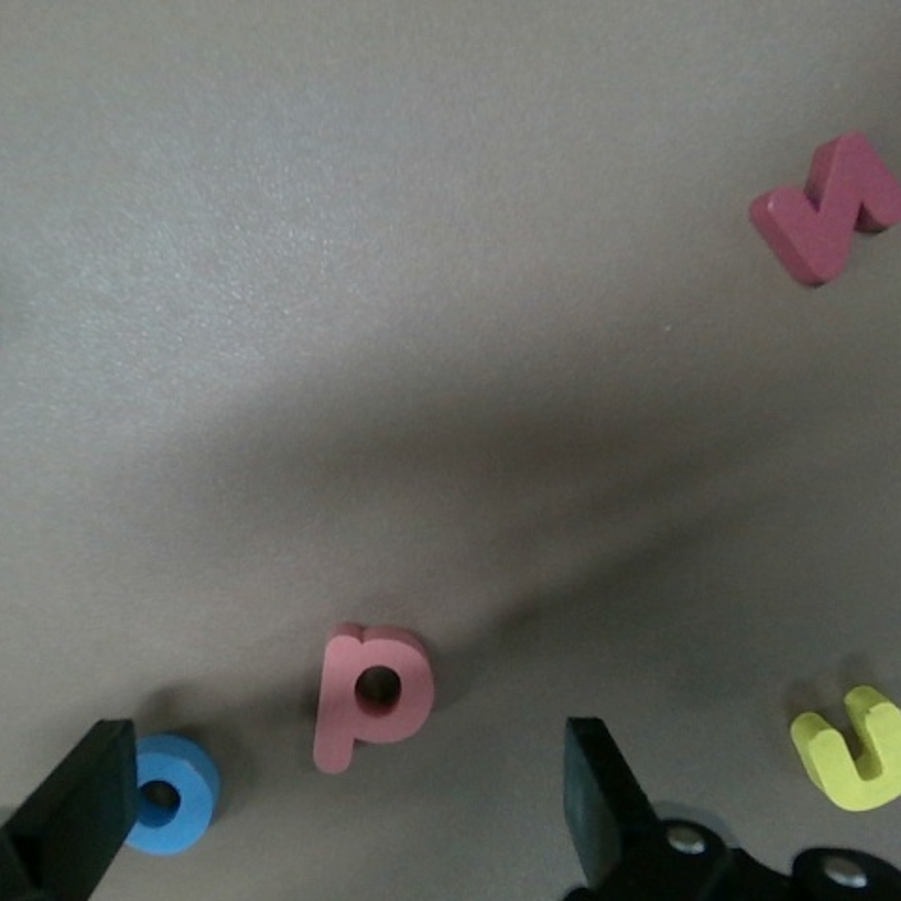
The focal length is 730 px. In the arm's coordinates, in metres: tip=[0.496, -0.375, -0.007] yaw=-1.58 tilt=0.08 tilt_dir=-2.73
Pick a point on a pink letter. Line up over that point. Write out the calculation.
Pink letter: pixel (348, 717)
Going straight down, the gripper lands at: (352, 733)
Offset right in the picture ≈ -0.001 m
Offset up in the picture ≈ 0.006 m
Picture right, in the arm's axes = (cos(yaw), sin(yaw)) = (cos(-1.58), sin(-1.58)) = (-0.009, -1.000)
Picture up, in the arm's axes = (-sin(yaw), cos(yaw)) = (1.000, -0.009)
Move = offset right * picture right + offset up * picture up = -0.001 * (-0.009, -1.000) + 0.006 * (1.000, -0.009) = (0.006, 0.001) m
Goal = tip + move = (0.496, -0.375) + (0.006, 0.001) = (0.502, -0.374) m
Length of the move = sqrt(0.006^2 + 0.001^2) = 0.006 m
Lined up before the move (within 0.02 m)? 0.006 < 0.02, so yes
